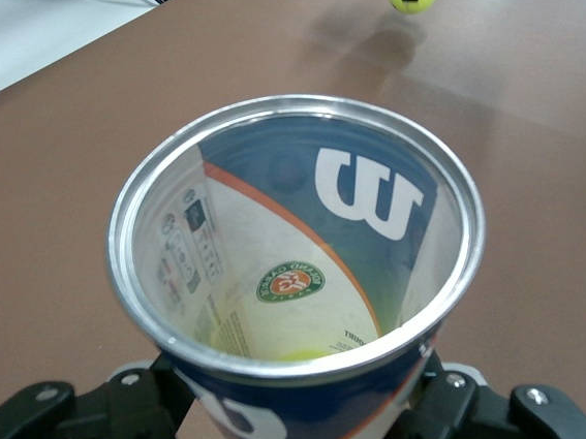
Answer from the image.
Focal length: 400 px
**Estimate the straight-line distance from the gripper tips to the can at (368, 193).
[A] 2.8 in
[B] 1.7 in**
[A]

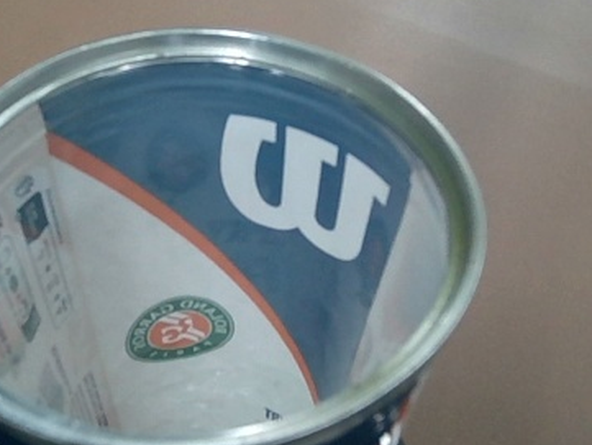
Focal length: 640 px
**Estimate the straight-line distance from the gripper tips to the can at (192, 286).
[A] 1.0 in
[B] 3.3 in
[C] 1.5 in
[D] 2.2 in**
[C]

